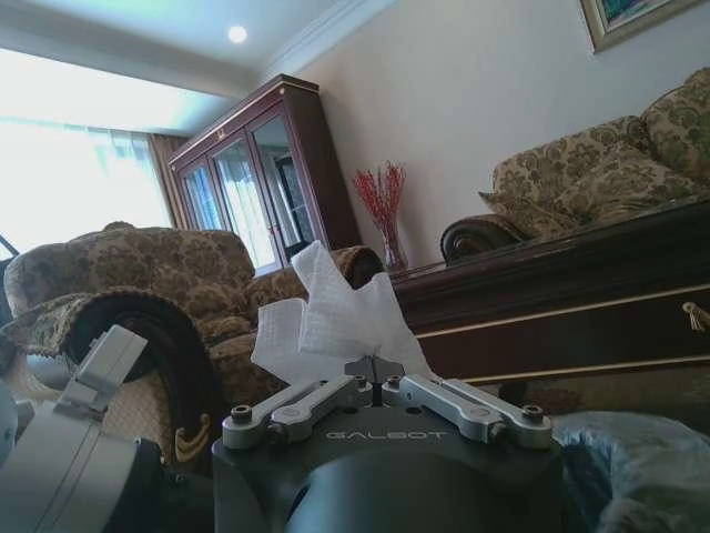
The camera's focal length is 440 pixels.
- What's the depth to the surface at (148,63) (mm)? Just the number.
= 3046
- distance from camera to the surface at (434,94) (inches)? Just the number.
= 112.1
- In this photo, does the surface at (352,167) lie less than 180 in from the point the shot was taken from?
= yes
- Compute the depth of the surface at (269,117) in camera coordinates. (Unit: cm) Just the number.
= 315.9
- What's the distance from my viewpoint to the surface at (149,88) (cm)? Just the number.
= 314.7
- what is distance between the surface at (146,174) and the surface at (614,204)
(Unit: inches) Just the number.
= 142.2
